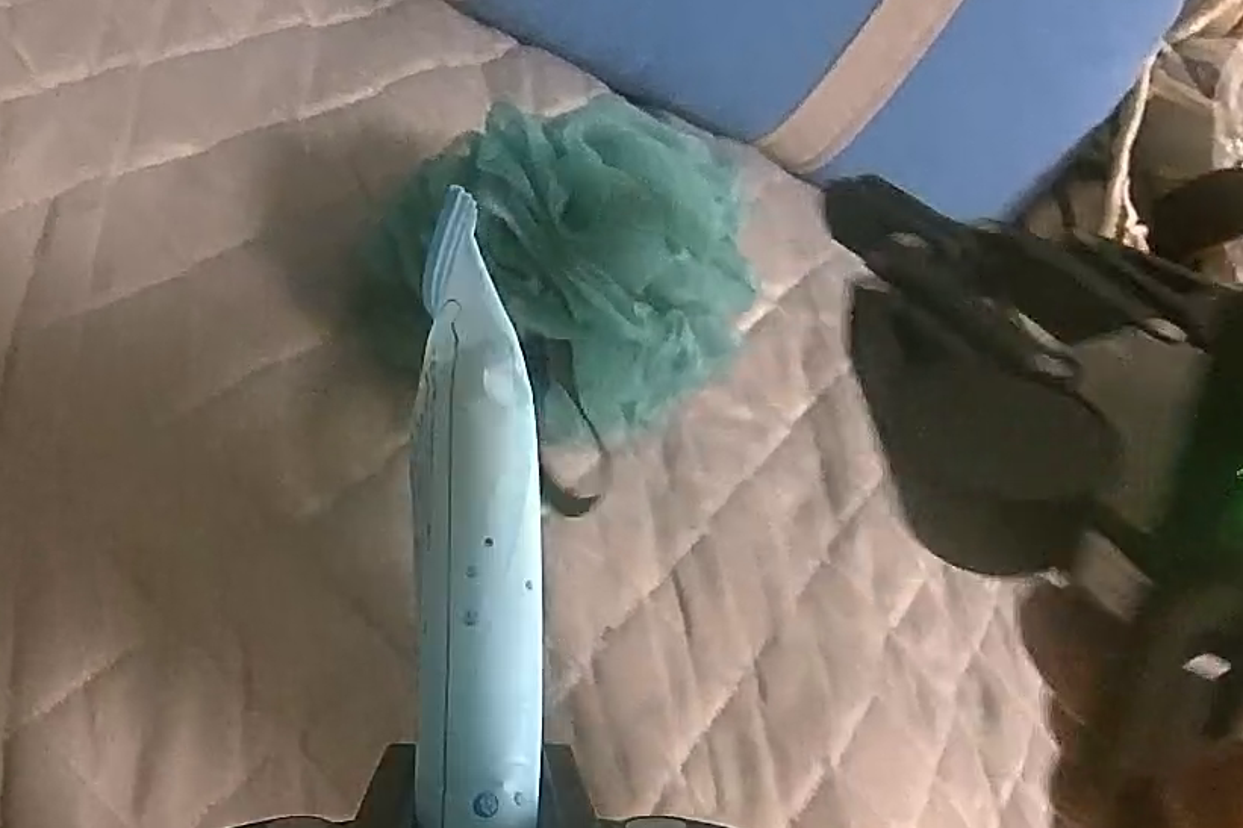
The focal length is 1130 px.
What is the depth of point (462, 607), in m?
0.111
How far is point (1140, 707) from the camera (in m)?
0.159
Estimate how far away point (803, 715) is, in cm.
36.1
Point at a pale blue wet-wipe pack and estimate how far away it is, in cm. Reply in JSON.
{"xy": [471, 466], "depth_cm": 11.3}
